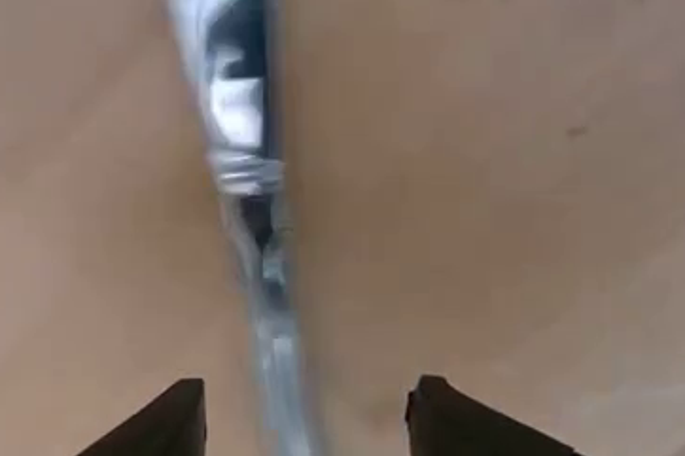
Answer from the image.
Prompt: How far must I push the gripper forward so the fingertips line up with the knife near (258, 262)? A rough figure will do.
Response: 2 cm

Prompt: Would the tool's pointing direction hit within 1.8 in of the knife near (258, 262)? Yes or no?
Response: yes

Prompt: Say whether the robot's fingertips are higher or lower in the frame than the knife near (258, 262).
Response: lower

